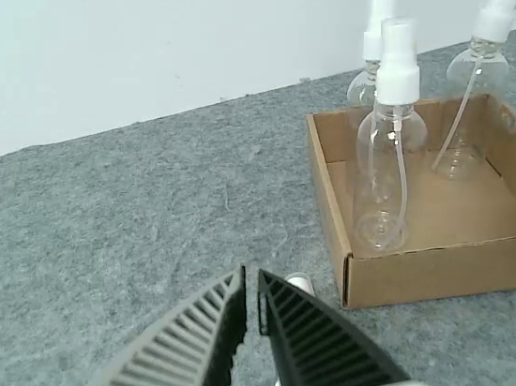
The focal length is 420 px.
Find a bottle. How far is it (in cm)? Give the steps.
Location: (477, 72)
Endpoints: (448, 68), (504, 84)
Apparent size = sqrt((504 - 448)^2 + (84 - 68)^2) = 58 px
Actual size: about 3.8 cm
Distance from the camera = focal length * actual size / apparent size = 420 * 3.8 / 58 = 27.5 cm
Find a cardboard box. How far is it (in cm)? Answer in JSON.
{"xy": [510, 228], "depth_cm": 27.3}
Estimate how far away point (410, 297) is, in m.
0.232
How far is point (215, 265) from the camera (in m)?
0.271
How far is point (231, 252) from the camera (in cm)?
27.8
